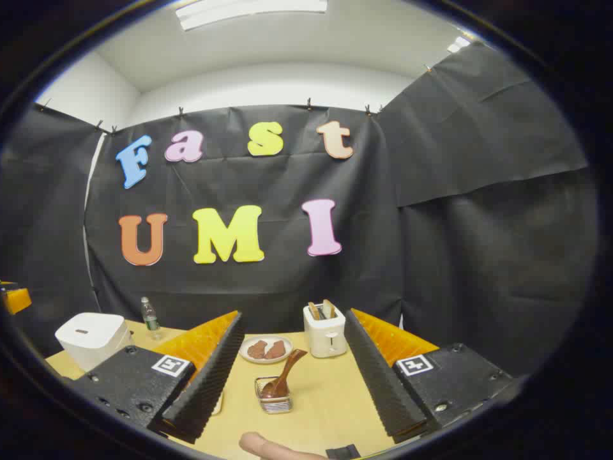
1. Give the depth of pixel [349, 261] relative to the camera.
101.9 centimetres
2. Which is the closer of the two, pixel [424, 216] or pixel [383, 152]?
Pixel [424, 216]
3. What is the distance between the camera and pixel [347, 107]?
125.3 centimetres
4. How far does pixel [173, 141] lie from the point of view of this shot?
89.9 centimetres
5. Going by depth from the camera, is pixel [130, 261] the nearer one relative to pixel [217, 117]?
Yes
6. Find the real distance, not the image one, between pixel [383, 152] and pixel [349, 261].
77.0 centimetres
